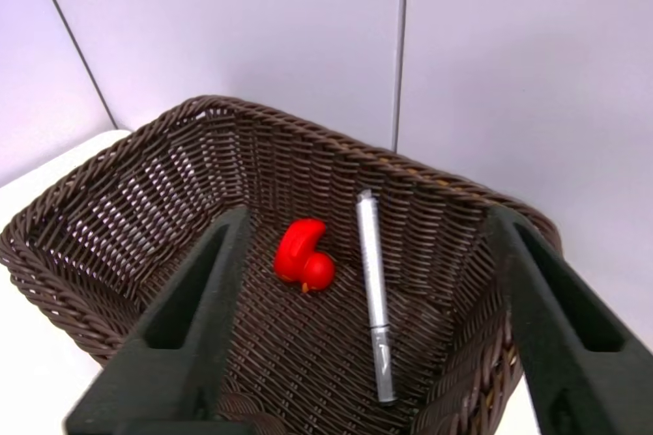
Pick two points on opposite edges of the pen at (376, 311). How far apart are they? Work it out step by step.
Real size ≈ 14.3 cm
Edges: (365, 189), (386, 404)
Size in the image = √((386 − 365)² + (404 − 189)²) = 216 px
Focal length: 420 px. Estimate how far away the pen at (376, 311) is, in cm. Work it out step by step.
Depth = focal length × real size ÷ size in the image = 420 × 14.3 ÷ 216 = 27.8 cm
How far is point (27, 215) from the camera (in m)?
0.268
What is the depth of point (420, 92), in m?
0.247
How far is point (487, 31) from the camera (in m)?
0.203
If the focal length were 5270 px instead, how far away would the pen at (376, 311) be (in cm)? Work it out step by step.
Depth = focal length × real size ÷ size in the image = 5270 × 14.3 ÷ 216 = 348.9 cm
